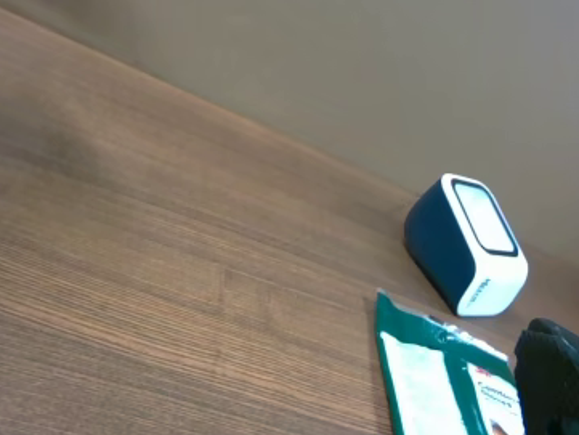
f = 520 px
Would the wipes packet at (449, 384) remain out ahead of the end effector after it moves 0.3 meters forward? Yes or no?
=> no
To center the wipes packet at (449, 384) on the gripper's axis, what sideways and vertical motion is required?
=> The in-plane displacement from the gripper axis to the wipes packet at (449, 384) amounts to 0.147 meters to the right and 0.234 meters down.
